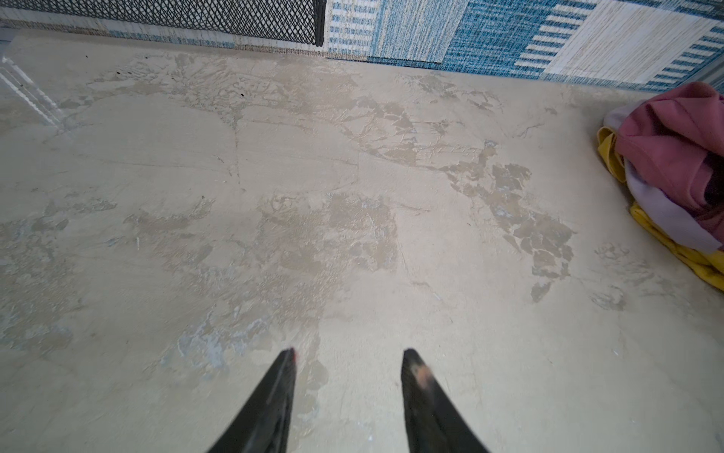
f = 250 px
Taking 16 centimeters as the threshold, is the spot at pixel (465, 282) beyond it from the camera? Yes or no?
yes
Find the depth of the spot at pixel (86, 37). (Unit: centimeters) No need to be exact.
32 centimeters
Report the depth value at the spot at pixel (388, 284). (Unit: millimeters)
246 millimeters
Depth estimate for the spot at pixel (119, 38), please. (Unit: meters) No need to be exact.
0.33 meters
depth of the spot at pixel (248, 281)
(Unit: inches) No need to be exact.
9 inches
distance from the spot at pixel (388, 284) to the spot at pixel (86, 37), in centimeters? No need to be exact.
46 centimeters
